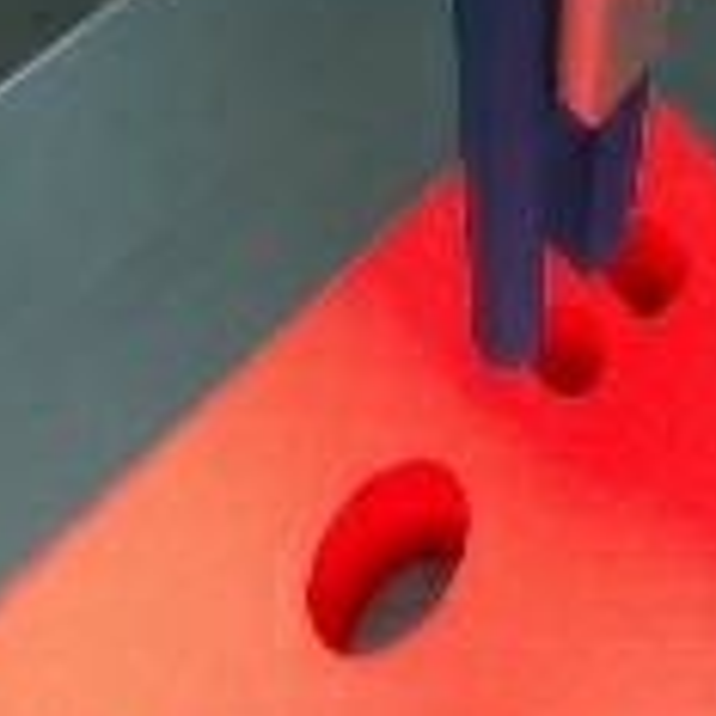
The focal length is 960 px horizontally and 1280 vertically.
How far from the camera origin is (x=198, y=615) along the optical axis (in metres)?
0.209

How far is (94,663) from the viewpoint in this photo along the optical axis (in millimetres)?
209

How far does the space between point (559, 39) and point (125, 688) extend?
0.134m

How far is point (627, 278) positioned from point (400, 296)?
2.29 inches

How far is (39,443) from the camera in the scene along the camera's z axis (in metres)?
0.285

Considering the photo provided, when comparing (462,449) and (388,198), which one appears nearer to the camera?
(462,449)

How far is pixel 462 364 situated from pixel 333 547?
41mm

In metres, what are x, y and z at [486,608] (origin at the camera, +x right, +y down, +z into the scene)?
(0.027, 0.038, 0.199)

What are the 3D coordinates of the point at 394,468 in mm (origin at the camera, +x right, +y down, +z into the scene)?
(9, 18, 214)

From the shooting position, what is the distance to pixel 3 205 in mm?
316

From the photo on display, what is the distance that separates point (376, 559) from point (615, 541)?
0.206 feet

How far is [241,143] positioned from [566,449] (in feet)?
0.486

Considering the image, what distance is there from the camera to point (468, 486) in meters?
0.209

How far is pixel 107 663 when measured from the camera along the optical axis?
0.684ft

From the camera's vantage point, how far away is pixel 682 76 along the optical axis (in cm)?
29.7

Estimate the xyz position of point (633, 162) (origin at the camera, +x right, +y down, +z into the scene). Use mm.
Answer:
(51, -27, 169)

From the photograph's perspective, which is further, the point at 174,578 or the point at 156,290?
the point at 156,290

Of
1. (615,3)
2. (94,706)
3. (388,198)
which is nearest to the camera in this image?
(615,3)

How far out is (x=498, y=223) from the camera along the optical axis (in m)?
0.156

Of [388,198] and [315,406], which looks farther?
[388,198]

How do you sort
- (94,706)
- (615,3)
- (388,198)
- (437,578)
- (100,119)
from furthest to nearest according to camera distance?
(100,119), (388,198), (437,578), (94,706), (615,3)

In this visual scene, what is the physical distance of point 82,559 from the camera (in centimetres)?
21.7

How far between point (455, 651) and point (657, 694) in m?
0.040
